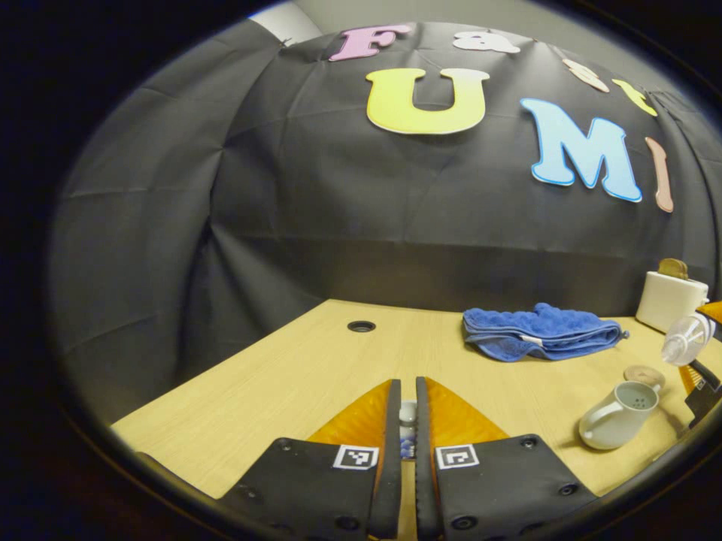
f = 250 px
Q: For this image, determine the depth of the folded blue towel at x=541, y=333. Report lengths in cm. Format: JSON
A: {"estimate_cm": 32}
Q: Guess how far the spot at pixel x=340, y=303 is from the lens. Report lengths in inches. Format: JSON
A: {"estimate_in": 25}
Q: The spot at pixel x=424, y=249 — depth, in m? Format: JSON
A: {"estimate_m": 0.53}
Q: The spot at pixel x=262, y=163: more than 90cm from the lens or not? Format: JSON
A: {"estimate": false}
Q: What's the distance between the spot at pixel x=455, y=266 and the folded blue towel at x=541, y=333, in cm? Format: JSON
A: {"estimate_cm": 27}
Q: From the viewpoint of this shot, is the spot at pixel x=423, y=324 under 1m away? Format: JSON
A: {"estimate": true}
